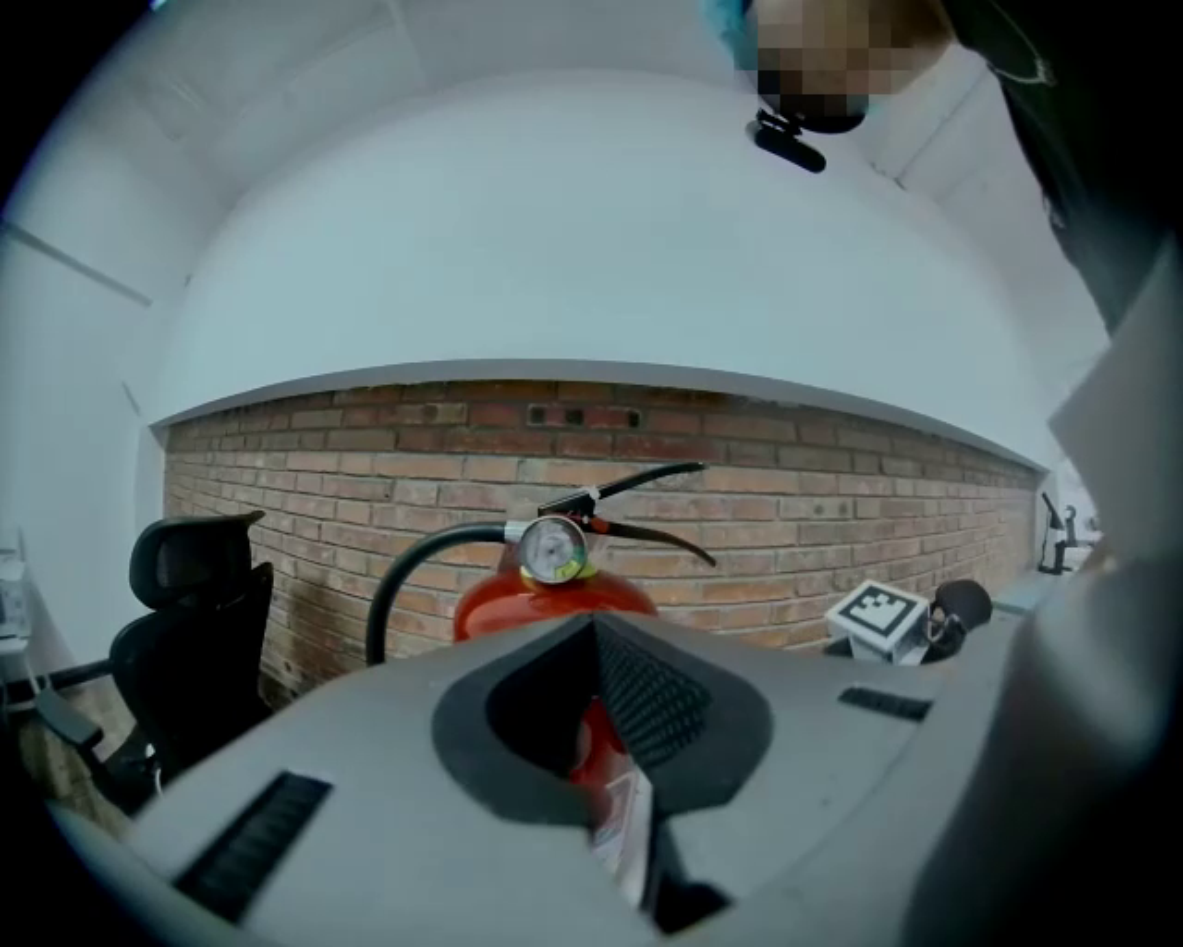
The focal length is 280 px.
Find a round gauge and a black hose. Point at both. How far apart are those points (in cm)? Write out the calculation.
Round gauge: at (551, 550), depth ≈ 14.7 cm
Black hose: at (450, 537), depth ≈ 16.4 cm
Difference in the image plane ≈ 6.8 cm
Depth difference = 16.4 − 14.7 = 1.7 cm
Straight-line distance = √(difference in the image plane² + depth difference²) = √(6.8² + 1.7²) = 7.0 cm
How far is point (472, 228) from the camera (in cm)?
42.6
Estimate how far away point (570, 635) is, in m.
0.093
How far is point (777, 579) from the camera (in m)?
0.531
